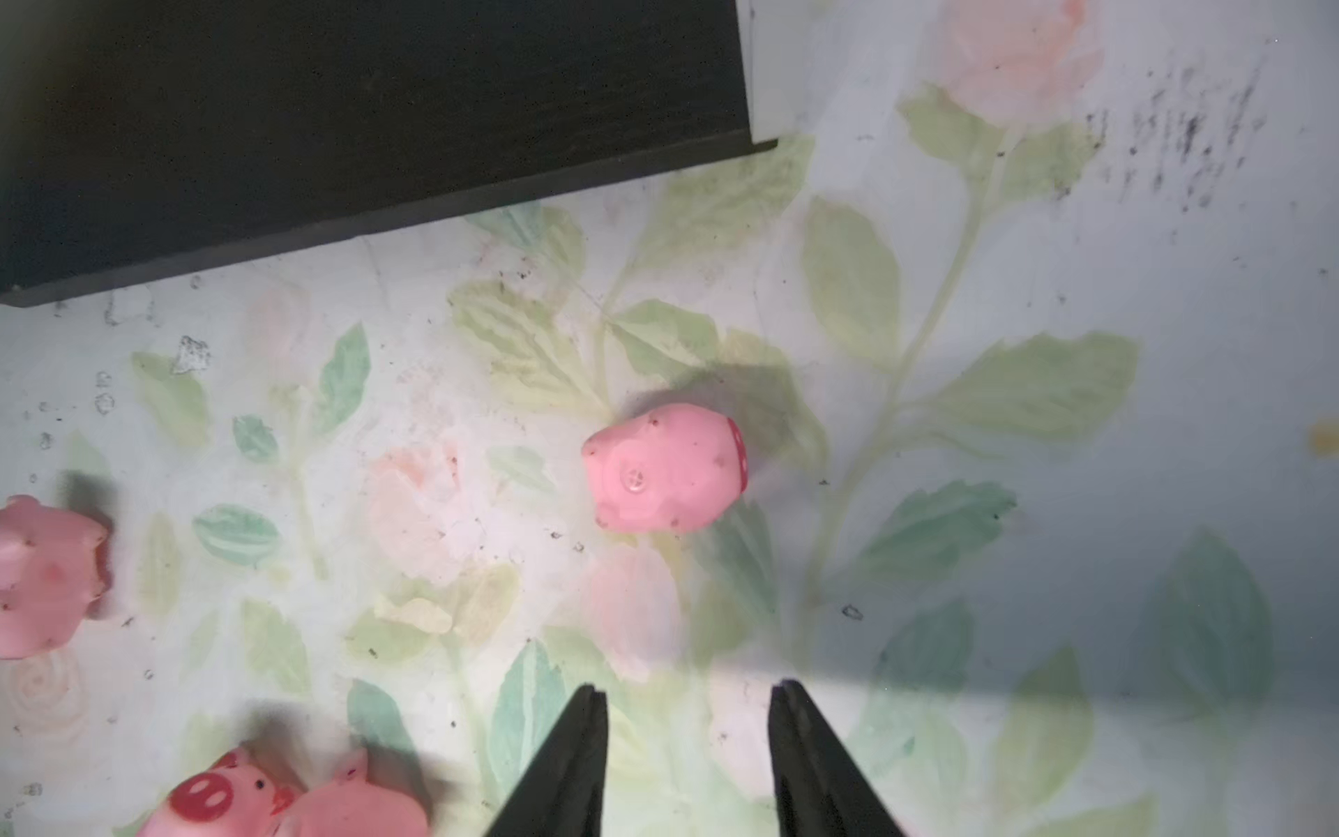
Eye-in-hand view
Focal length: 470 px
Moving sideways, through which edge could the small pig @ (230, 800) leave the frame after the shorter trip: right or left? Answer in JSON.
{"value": "left"}
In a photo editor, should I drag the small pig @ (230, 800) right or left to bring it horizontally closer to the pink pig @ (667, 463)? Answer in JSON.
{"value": "right"}
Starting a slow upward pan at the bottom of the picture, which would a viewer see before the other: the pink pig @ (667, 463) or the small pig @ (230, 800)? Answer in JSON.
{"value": "the small pig"}
